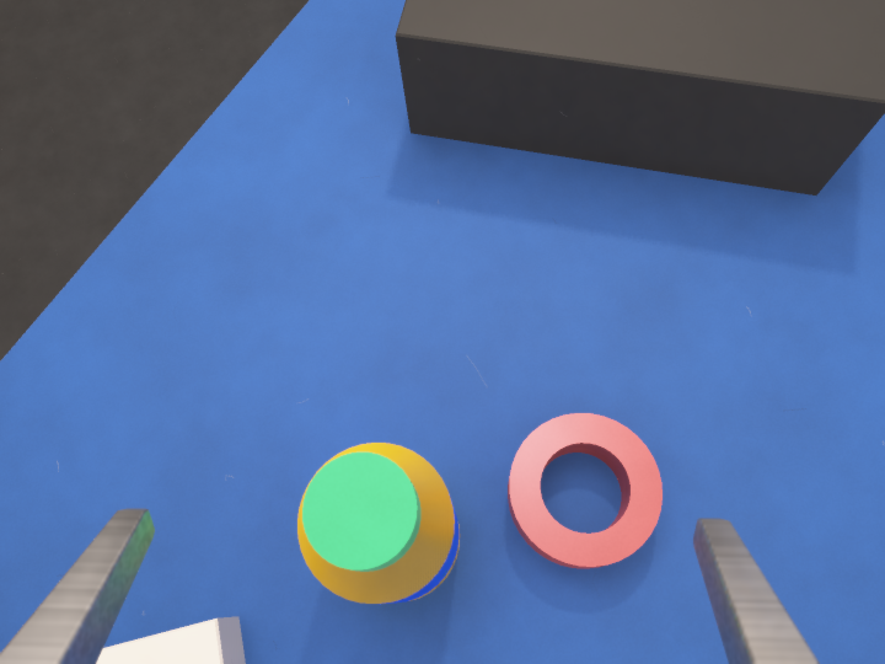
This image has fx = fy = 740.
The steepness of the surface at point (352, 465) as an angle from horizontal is 0 degrees.
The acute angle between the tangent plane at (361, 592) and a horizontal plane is 61 degrees.
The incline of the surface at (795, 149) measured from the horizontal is 90 degrees.
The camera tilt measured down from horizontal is 70 degrees.
